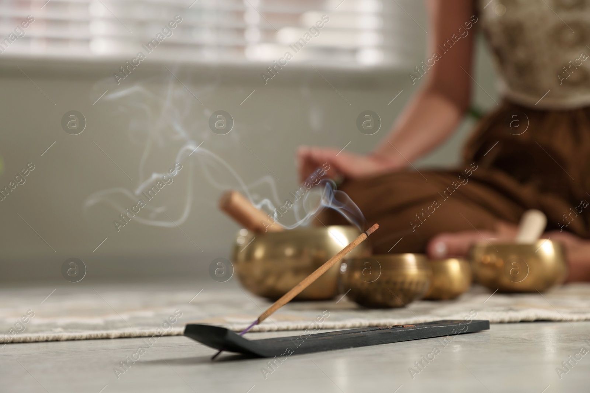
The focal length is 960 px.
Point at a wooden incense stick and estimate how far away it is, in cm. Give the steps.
Position in the image: (306, 281)
Opposite edges: (211, 358), (377, 224)
Span in pixels = sqrt((377 - 211)**2 + (358 - 224)**2) = 213 px
True span ~ 14.6 cm
Distance from the camera = focal length * true span / span in pixels = 960 * 14.6 / 213 = 65.8 cm
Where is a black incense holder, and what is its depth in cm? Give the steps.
Position in the image: (326, 339)
Opposite edges: (184, 334), (488, 327)
Span in pixels = sqrt((488 - 184)**2 + (334 - 327)**2) = 304 px
True span ~ 20.6 cm
Distance from the camera = focal length * true span / span in pixels = 960 * 20.6 / 304 = 65.1 cm
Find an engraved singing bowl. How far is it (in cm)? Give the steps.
Position in the image: (292, 260)
Opposite edges: (235, 267), (369, 250)
Span in pixels = sqrt((369 - 235)**2 + (267 - 250)**2) = 135 px
True span ~ 12.6 cm
Distance from the camera = focal length * true span / span in pixels = 960 * 12.6 / 135 = 89.6 cm
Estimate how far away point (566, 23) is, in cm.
122.0
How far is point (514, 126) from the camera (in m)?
1.25
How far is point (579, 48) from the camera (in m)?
1.23
